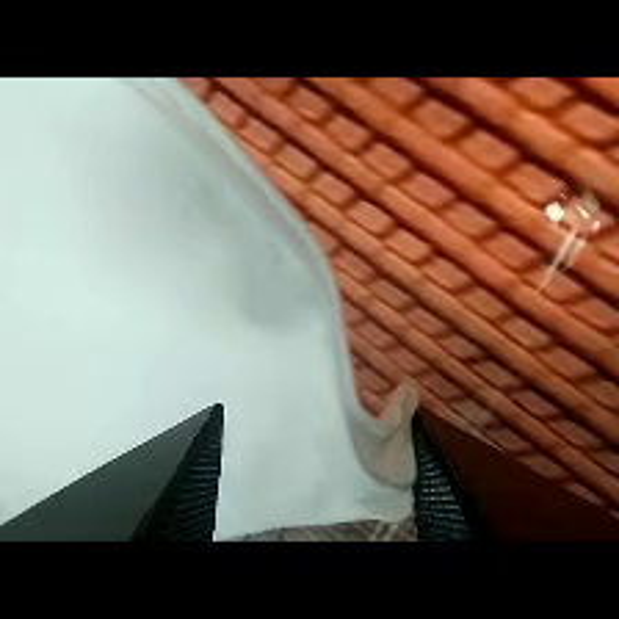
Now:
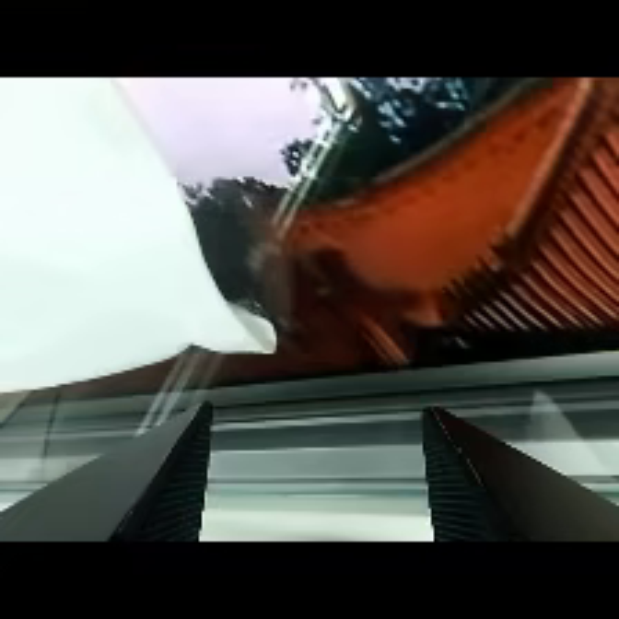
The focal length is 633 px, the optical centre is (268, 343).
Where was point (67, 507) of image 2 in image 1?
on the gripper
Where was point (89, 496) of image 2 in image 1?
on the gripper
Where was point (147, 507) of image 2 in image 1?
on the gripper
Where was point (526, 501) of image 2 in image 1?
on the gripper
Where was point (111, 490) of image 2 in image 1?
on the gripper
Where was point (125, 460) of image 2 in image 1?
on the gripper
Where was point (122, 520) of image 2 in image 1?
on the gripper
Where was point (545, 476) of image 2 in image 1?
on the gripper
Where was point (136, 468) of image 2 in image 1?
on the gripper
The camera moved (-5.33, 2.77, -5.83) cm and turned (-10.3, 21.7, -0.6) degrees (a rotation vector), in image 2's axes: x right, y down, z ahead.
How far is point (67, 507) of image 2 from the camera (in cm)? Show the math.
Match in image 1: it moves with the camera, so can't triangulate
Estimated depth ≈ 11.3 cm
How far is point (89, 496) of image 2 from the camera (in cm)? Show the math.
Match in image 1: it moves with the camera, so can't triangulate
Estimated depth ≈ 11.8 cm
